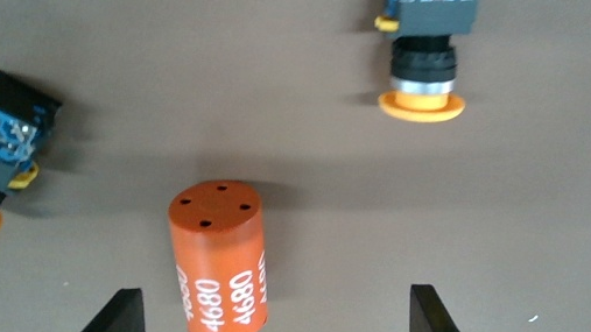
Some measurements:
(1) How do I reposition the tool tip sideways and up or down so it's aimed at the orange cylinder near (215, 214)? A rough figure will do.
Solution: Shift 3 cm left and 1 cm up.
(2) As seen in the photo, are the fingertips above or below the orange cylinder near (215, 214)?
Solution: The fingertips appear below the orange cylinder near (215, 214) in the photo.
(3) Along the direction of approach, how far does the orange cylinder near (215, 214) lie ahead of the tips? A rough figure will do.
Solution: The orange cylinder near (215, 214) is 5 cm ahead.
